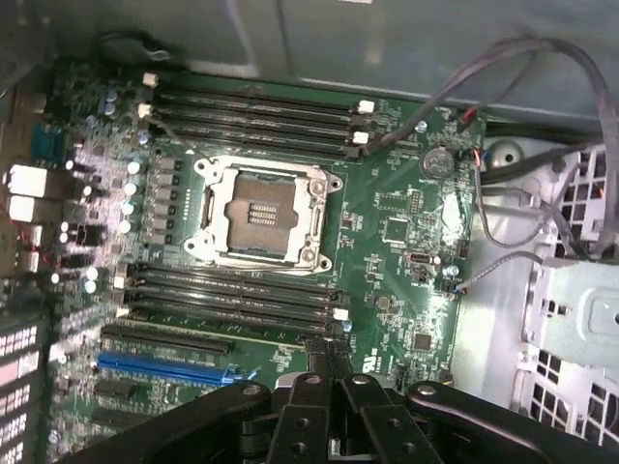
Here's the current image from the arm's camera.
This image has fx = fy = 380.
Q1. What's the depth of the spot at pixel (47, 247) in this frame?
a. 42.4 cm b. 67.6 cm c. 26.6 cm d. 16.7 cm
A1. c.

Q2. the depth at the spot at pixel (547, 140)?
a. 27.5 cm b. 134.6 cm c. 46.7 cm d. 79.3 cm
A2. a.

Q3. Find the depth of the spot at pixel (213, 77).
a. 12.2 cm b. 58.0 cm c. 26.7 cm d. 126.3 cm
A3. c.

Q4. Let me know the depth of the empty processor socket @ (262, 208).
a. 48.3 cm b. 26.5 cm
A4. b.

